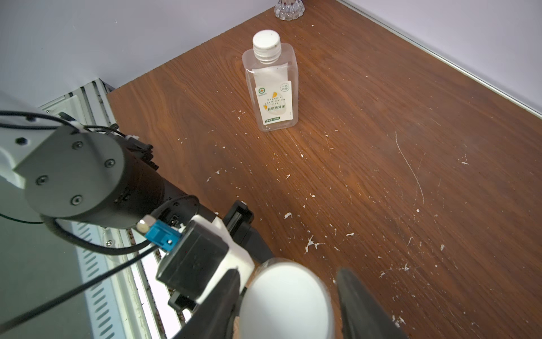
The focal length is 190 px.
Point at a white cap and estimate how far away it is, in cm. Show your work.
Position in the image: (266, 40)
Edges: (253, 47), (281, 45)
Span in pixels = √((281 − 253)² + (47 − 45)²) = 28 px
Real span ≈ 3.9 cm
Depth = focal length × real span / span in pixels = 190 × 3.9 / 28 = 26.5 cm
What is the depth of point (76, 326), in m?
0.272
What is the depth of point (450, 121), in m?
0.402
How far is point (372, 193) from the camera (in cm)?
34.2
